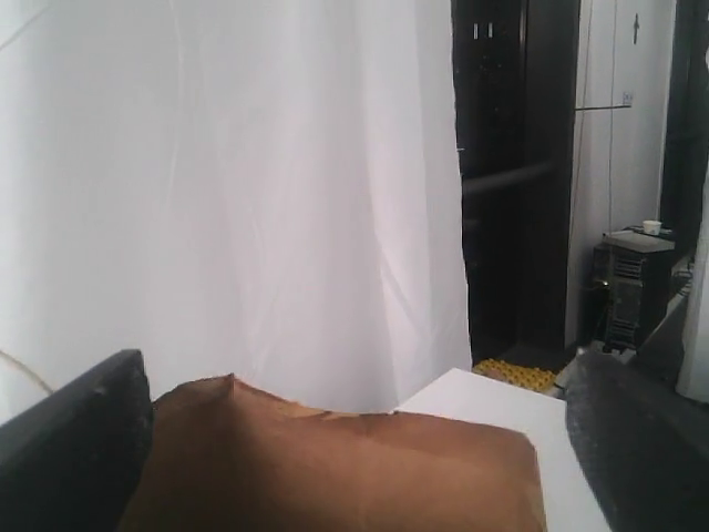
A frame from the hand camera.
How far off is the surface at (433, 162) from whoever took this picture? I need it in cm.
~82.9 cm
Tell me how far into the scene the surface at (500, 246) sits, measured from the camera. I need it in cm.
~245.7 cm
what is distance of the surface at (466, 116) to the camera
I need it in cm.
~232.7 cm
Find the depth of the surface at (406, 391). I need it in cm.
~85.5 cm
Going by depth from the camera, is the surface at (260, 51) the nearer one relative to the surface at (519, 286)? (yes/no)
Yes
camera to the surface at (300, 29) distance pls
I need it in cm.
~64.3 cm
